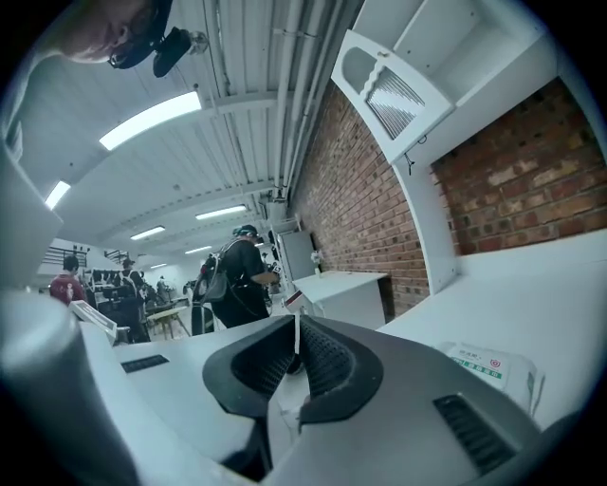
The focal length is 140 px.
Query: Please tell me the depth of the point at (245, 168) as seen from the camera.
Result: 239.1 cm
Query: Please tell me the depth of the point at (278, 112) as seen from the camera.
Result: 117.5 cm
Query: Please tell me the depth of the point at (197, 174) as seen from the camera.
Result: 207.6 cm
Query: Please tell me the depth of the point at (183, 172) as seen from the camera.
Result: 188.4 cm
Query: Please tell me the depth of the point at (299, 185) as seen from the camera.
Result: 264.7 cm
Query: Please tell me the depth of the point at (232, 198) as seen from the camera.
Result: 310.3 cm
